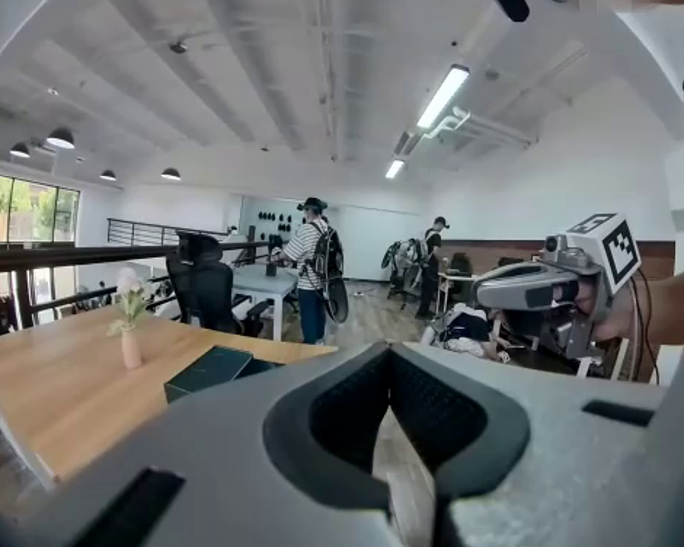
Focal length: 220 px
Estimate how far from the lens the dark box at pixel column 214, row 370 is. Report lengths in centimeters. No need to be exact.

The depth is 58 centimeters.

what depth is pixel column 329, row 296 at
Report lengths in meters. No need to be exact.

Maybe 2.09 meters.

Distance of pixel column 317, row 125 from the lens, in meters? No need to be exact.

Pixel column 317, row 125 sits about 4.15 meters away.

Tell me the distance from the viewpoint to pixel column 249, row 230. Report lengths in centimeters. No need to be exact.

Depth: 585 centimeters.

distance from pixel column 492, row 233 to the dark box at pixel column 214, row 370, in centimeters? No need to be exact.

Looks like 390 centimeters.

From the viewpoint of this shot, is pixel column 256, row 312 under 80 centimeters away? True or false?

false

